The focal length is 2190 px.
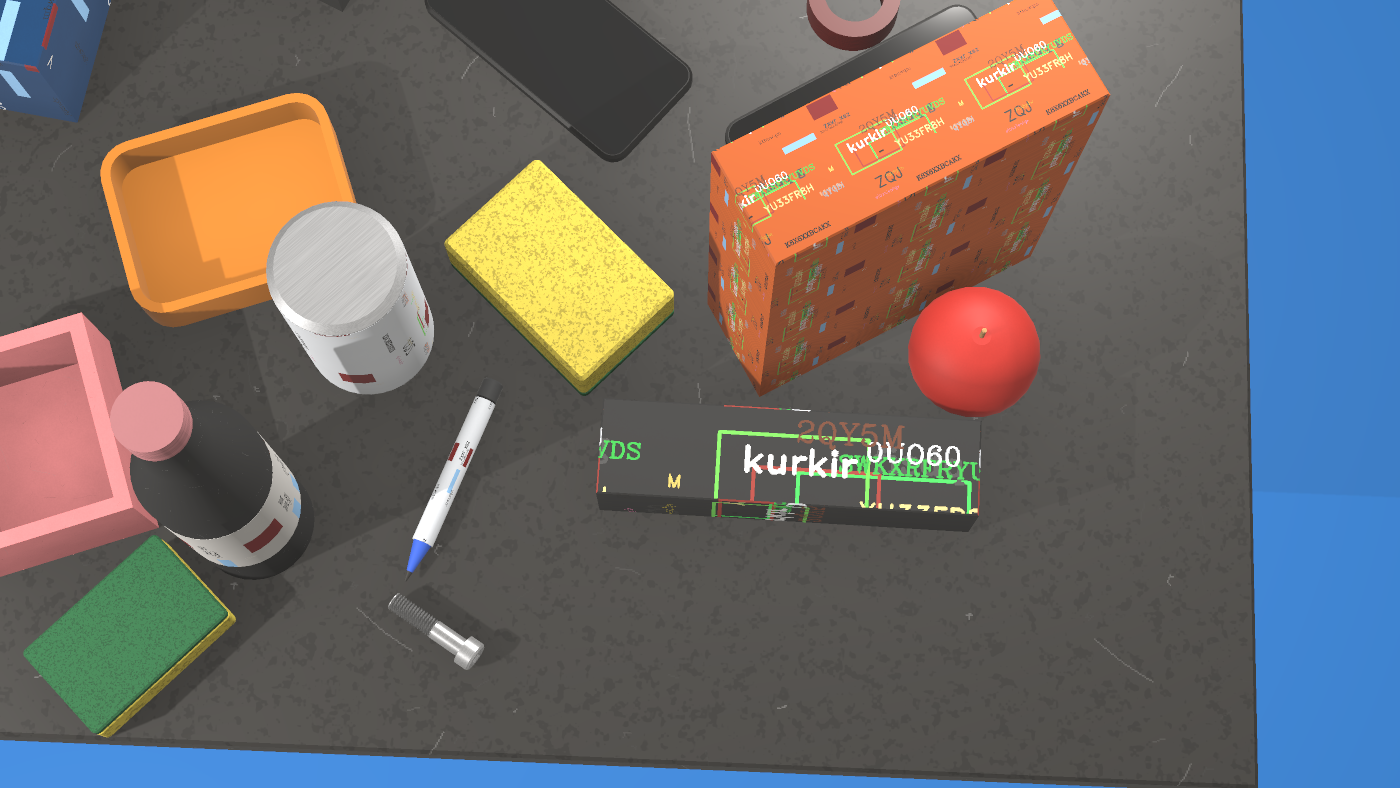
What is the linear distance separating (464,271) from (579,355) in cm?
7.9

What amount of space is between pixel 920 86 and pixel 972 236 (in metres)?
0.13

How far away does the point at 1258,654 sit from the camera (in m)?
1.84

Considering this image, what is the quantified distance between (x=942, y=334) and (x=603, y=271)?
0.575ft

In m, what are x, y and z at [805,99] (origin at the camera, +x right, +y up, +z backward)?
(0.056, 0.157, -1.169)

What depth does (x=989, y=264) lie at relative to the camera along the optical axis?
1.12 metres

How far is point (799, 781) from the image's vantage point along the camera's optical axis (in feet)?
5.97

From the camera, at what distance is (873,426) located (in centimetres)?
108.8

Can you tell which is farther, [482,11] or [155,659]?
[482,11]

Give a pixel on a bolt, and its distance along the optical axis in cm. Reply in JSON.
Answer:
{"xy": [438, 632], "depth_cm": 109.4}

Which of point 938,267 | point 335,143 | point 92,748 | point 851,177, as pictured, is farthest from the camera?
point 92,748

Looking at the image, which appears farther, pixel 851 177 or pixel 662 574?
pixel 662 574

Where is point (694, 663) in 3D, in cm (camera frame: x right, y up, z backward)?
(-0.3, -13.6, -110.4)

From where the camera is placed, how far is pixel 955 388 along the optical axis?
108.8cm

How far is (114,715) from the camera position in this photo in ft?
3.51

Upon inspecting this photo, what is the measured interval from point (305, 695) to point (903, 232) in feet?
1.26

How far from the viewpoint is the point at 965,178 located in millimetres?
941

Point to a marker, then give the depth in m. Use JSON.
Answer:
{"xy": [453, 471], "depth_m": 1.116}

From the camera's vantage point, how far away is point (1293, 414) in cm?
189.6
